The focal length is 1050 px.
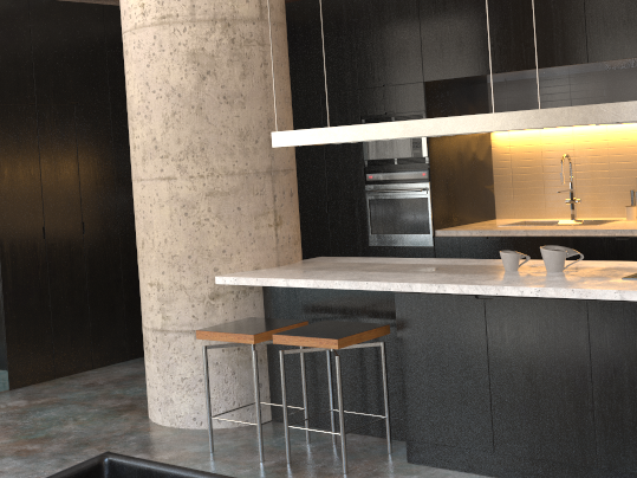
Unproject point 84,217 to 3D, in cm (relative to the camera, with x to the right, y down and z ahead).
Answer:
(-192, -18, 862)

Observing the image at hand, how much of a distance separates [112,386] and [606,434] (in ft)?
14.1

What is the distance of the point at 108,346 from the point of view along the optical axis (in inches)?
347

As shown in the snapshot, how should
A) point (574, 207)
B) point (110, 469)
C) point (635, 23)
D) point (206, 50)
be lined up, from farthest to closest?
point (574, 207)
point (635, 23)
point (206, 50)
point (110, 469)

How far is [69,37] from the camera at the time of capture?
27.9ft

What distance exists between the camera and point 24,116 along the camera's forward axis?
8.18 m

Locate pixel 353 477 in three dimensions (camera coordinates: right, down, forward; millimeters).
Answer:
(181, 1202, 5396)

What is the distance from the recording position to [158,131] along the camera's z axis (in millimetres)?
6478

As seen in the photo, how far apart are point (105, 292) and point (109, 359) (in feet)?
1.81

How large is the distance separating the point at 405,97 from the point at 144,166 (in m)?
2.83

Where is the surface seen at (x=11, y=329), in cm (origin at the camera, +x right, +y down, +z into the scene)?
(-235, 69, 812)

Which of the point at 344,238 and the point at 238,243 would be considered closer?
the point at 238,243

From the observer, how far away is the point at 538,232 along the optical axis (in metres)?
8.01

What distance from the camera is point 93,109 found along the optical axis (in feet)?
28.5

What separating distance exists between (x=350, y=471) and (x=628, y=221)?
3.76 metres

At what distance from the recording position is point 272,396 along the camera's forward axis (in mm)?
6606

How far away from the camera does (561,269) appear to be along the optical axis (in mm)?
5420

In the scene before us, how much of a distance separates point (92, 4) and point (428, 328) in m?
4.75

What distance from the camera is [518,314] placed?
5027 mm

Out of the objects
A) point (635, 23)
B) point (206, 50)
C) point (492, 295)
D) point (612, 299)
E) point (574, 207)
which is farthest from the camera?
point (574, 207)

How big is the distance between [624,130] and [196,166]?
3886mm

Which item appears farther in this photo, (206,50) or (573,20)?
(573,20)

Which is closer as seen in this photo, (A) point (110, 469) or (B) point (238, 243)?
(A) point (110, 469)
